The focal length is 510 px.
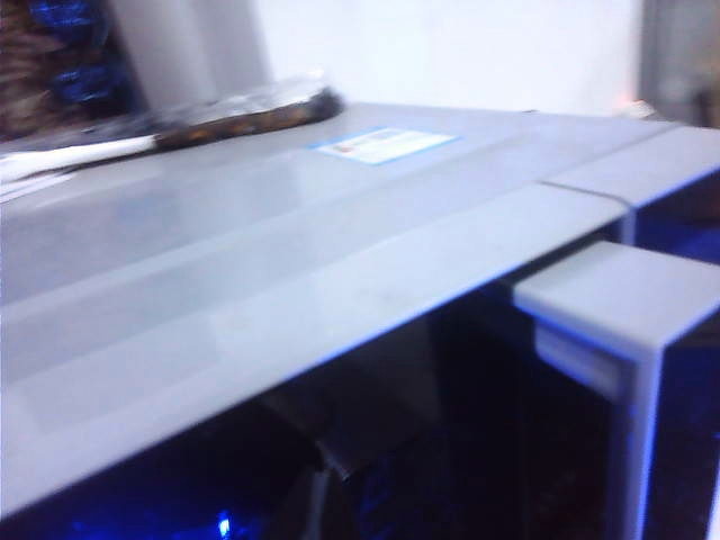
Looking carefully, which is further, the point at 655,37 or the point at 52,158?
the point at 655,37

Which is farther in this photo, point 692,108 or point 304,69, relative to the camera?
point 692,108

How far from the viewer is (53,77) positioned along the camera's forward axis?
1.466ft

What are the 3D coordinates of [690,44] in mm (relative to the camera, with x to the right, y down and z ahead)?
(563, -399, 898)

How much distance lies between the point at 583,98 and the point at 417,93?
27.5 cm

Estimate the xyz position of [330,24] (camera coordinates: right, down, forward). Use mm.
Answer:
(-37, -234, 487)

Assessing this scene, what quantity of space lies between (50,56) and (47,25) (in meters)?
0.027

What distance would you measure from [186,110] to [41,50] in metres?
0.246

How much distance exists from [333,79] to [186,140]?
26.1 cm

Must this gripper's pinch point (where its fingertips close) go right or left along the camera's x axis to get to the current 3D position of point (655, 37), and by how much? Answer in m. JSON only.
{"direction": "right", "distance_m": 0.418}

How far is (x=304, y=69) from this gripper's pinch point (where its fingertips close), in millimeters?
459

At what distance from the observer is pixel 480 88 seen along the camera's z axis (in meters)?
0.601

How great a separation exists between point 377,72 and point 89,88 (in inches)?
10.63

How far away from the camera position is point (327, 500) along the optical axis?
8.4cm

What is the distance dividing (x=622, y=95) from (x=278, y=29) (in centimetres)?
51.9

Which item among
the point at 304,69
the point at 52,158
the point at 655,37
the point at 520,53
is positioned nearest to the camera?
the point at 52,158

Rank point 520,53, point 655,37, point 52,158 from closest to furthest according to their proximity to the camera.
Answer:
1. point 52,158
2. point 520,53
3. point 655,37

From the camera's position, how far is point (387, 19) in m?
0.514

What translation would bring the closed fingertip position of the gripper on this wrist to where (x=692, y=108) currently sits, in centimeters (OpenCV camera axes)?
(48.6, -27.8, 66.2)

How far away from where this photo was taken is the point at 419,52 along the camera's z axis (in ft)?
1.784

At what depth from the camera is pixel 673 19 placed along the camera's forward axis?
74.4 cm

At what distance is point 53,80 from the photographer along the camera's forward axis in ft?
1.466

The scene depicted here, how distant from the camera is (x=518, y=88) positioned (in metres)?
0.630

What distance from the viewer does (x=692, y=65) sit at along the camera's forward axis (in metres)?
0.913

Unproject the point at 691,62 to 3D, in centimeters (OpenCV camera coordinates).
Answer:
(57.3, -37.3, 91.2)
